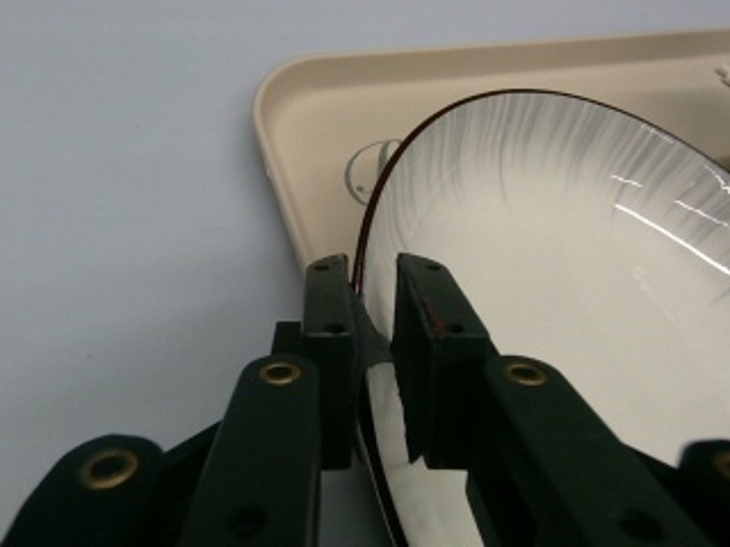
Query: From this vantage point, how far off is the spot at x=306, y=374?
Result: 73 mm
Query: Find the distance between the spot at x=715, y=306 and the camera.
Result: 238 mm
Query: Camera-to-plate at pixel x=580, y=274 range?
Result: 238 mm
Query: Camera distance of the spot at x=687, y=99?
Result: 335 mm
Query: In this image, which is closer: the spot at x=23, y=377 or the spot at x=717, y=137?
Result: the spot at x=23, y=377
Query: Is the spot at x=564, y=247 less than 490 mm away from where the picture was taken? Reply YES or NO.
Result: YES
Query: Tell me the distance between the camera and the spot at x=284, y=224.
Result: 221 mm
